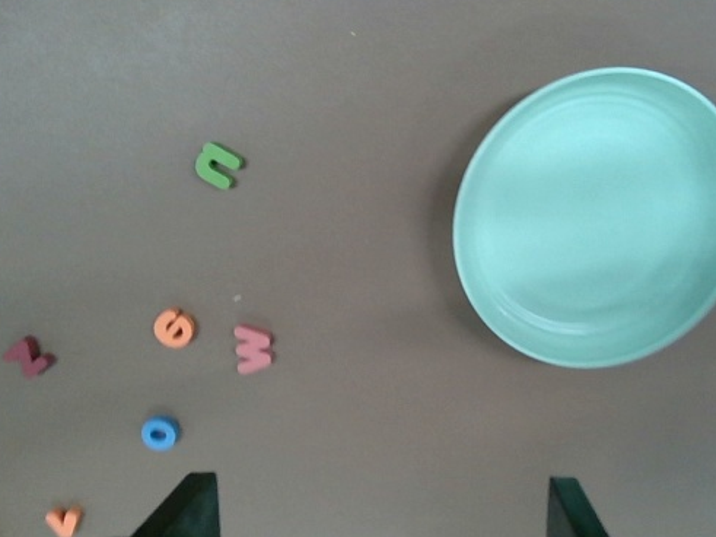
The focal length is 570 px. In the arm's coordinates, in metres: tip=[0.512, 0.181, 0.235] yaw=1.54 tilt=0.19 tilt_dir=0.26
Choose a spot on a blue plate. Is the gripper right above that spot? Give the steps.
Blue plate: at (604, 209)
Going straight down, the gripper lands at: (386, 268)
Error right in the picture ~ 0.150 m
Error up in the picture ~ 0.040 m
Picture right, in the arm's axes = (cos(yaw), sin(yaw)) = (cos(1.54), sin(1.54)) = (0.031, 1.000)
Picture up, in the arm's axes = (-sin(yaw), cos(yaw)) = (-1.000, 0.031)
Move = error right * picture right + error up * picture up = 0.150 * (0.031, 1.000) + 0.040 * (-1.000, 0.031) = (-0.035, 0.151) m
Goal = tip + move = (0.512, 0.181) + (-0.035, 0.151) = (0.477, 0.332) m
Distance to move = sqrt((-0.035)**2 + 0.151**2) = 0.155 m
Lined up (within 0.02 m)? 0.155 >= 0.02, so no
